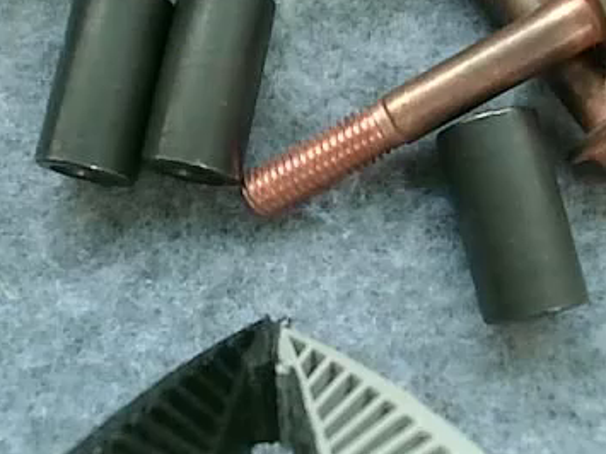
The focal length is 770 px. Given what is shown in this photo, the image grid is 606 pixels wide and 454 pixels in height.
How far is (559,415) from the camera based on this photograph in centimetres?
13.4

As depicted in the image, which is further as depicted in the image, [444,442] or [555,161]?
[555,161]

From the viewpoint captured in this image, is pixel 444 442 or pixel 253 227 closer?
pixel 444 442

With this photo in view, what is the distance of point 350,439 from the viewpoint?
0.095 m

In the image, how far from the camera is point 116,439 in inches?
3.70

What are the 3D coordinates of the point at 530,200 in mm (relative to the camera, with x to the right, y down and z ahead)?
(37, -4, 126)

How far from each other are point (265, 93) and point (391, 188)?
0.030 metres

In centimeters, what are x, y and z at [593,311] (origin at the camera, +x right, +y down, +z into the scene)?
(5.2, 1.5, 13.6)

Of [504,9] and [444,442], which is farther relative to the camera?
[504,9]

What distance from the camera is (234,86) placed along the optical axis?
5.22 inches

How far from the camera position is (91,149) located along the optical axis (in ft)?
0.431

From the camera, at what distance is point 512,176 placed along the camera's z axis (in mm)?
126

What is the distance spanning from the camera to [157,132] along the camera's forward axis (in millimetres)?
132

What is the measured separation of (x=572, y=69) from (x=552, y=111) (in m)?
0.012

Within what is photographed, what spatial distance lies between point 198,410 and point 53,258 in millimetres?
57

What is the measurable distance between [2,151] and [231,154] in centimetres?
4.8

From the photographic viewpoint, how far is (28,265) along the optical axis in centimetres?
14.6

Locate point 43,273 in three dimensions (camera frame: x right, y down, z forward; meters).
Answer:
(-0.048, 0.009, 0.145)

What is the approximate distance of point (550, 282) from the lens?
0.406ft
